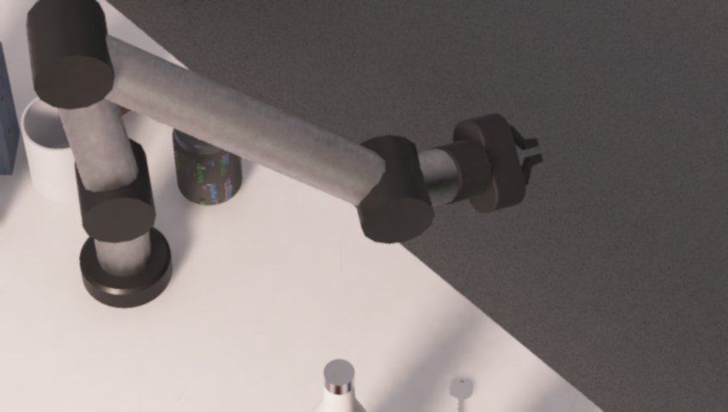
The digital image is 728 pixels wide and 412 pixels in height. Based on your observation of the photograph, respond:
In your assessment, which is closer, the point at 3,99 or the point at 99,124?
the point at 99,124

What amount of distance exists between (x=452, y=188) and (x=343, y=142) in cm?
13.8

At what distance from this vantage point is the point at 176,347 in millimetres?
2173

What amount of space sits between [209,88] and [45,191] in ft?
1.314

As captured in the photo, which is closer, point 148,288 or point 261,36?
point 148,288

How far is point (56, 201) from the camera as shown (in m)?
2.292

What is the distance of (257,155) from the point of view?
6.542ft

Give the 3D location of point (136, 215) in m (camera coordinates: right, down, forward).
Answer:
(-0.238, 0.010, 2.085)

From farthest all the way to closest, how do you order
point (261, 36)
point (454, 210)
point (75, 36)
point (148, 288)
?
point (261, 36) → point (454, 210) → point (148, 288) → point (75, 36)

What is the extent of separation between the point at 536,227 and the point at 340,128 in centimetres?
37.3

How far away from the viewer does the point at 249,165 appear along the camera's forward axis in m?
2.328

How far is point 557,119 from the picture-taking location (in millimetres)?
3290

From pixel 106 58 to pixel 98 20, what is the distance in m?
0.049

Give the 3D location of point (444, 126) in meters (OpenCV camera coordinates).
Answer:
(0.133, -0.131, 3.280)

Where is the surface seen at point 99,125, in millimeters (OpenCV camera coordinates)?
(-264, -80, 1981)

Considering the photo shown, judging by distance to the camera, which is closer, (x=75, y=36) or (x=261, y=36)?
(x=75, y=36)

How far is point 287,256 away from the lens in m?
2.248

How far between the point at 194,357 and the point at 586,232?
1129 millimetres

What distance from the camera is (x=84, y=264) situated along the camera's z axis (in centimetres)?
219.7

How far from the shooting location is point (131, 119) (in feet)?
7.771

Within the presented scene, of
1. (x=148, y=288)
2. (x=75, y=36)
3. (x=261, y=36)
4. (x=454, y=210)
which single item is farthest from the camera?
(x=261, y=36)

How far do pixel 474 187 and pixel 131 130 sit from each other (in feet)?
1.542

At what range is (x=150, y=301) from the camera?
220.5 cm
